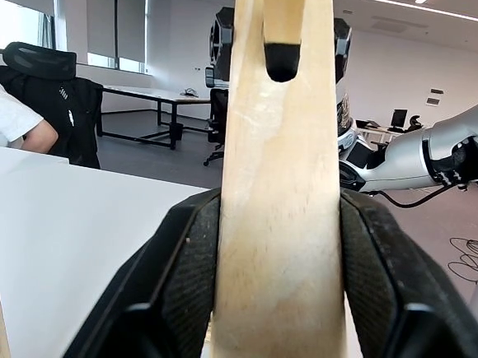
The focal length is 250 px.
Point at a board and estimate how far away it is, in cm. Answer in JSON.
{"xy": [278, 308], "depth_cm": 7.5}
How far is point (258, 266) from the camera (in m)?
0.077
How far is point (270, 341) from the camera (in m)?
0.073
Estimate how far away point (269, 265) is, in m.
0.077
